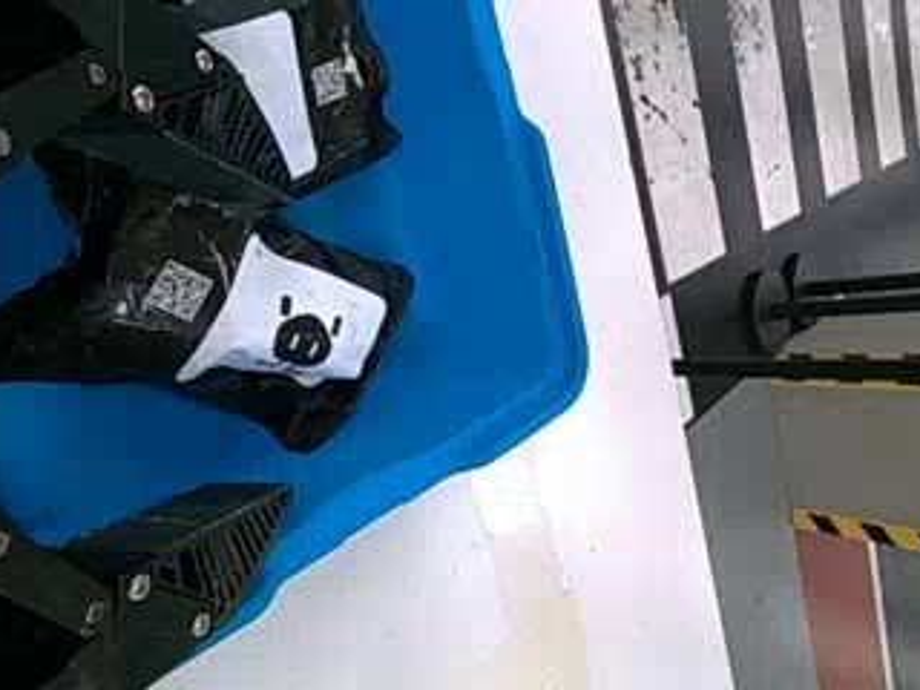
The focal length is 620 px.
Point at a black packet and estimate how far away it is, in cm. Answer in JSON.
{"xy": [110, 323], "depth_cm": 16.4}
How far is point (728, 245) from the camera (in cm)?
217.5
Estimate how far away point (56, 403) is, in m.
0.201
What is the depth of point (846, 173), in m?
3.080
